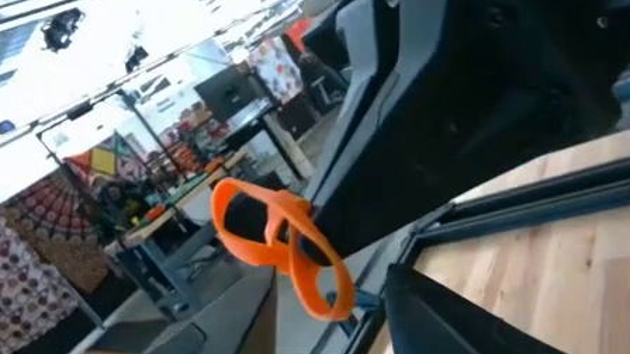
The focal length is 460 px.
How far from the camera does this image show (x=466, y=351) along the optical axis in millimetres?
67

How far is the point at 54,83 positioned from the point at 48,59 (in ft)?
1.15

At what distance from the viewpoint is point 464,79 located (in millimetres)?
111

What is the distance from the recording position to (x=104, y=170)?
3979 millimetres

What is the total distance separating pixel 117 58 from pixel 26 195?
1.52 meters

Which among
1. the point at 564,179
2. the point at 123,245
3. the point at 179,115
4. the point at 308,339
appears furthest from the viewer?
the point at 179,115

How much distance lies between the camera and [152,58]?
4432mm

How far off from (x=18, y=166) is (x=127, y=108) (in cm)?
107.6

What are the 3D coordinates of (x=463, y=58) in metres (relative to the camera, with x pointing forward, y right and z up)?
(0.108, 0.034, 0.027)

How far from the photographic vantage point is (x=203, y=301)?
144.31 inches

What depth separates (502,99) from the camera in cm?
11.5

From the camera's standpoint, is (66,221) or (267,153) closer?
(66,221)

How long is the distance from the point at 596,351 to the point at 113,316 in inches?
170.25

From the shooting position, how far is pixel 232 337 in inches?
2.61

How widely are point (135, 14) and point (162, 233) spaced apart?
1983 millimetres

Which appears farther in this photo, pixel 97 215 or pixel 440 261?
pixel 97 215

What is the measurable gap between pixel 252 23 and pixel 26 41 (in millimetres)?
2161

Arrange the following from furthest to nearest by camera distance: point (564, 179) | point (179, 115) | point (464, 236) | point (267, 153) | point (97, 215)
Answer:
1. point (267, 153)
2. point (179, 115)
3. point (97, 215)
4. point (464, 236)
5. point (564, 179)

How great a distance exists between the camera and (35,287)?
3.77m

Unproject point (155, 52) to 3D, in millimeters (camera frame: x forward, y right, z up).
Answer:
(4442, -1554, 1206)

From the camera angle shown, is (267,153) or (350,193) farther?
(267,153)

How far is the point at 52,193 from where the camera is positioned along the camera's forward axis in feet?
12.81

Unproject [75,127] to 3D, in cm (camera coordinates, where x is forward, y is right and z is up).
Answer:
(403.7, -216.2, 45.0)
